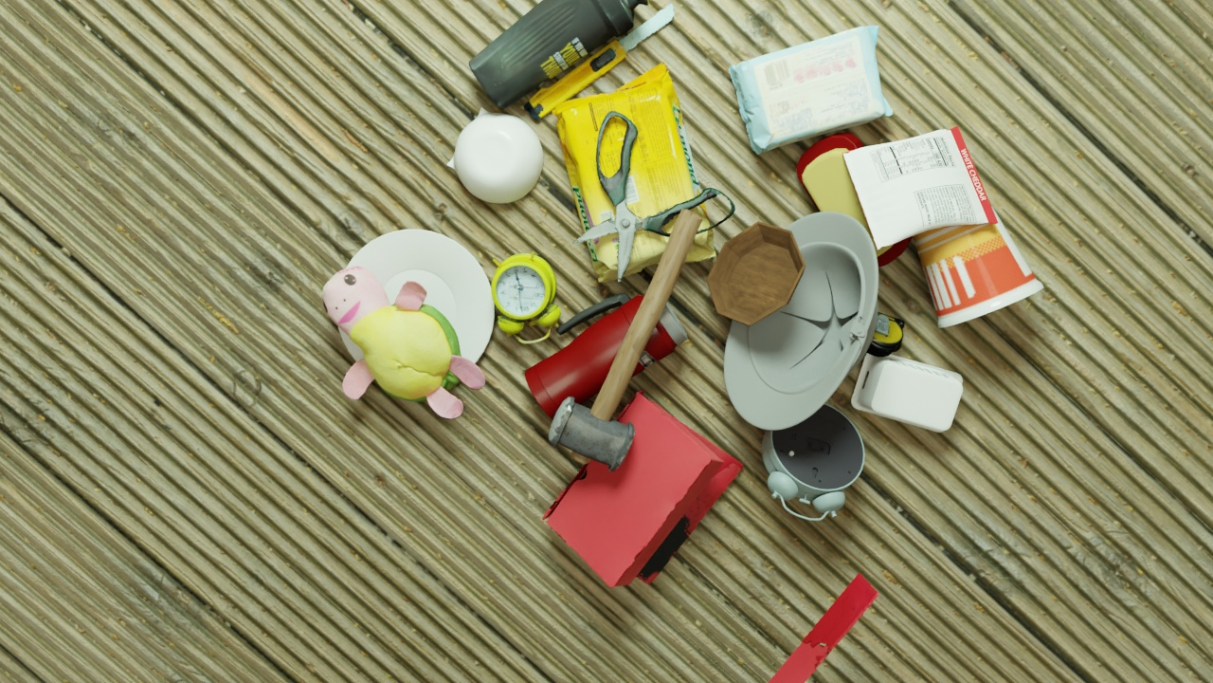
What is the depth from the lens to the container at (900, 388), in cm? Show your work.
Edge pixels: (857, 377), (958, 405)
Physical span parallel to the image plane ≈ 13.3 cm
Span in pixels = √((958 − 857)² + (405 − 377)²) = 105 px
Focal length ≈ 870 px
Distance = focal length × physical span / span in pixels = 870 × 13.3 / 105 = 110.2 cm
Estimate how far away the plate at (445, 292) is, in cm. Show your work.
Edge pixels: (362, 247), (489, 341)
Physical span parallel to the image plane ≈ 20.8 cm
Span in pixels = √((489 − 362)² + (341 − 247)²) = 158 px
Distance = focal length × physical span / span in pixels = 870 × 20.8 / 158 = 114.5 cm
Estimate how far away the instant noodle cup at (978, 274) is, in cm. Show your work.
Edge pixels: (936, 313), (1040, 281)
Physical span parallel to the image plane ≈ 13.2 cm
Span in pixels = √((1040 − 936)² + (313 − 281)²) = 109 px
Distance = focal length × physical span / span in pixels = 870 × 13.2 / 109 = 105.4 cm
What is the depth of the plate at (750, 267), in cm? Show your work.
Edge pixels: (778, 226), (735, 321)
Physical span parallel to the image plane ≈ 12.6 cm
Span in pixels = √((778 − 735)² + (321 − 226)²) = 104 px
Distance = focal length × physical span / span in pixels = 870 × 12.6 / 104 = 105.4 cm
